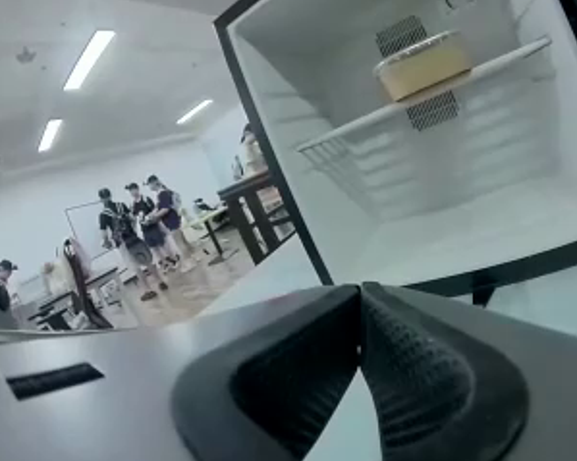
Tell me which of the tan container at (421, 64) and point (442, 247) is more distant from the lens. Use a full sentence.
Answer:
Measured from the camera, the farther of the tan container at (421, 64) and point (442, 247) is point (442, 247).
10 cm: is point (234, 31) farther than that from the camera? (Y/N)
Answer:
Y
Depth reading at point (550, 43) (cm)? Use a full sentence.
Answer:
The z-distance from the camera to point (550, 43) is 17.8 cm.
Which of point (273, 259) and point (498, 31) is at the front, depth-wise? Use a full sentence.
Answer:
Depth-wise, of point (273, 259) and point (498, 31), the nearer is point (498, 31).
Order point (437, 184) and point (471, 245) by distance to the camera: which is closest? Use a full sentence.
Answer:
Looking at point (437, 184) and point (471, 245), the camera sits closer to point (471, 245).
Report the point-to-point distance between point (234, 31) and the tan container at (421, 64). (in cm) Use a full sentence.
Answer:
Measured in 3D, the distance from point (234, 31) to the tan container at (421, 64) is 25.7 cm.
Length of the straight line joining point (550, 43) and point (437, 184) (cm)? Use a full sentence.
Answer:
The estimated distance from point (437, 184) to point (550, 43) is 30.8 cm.
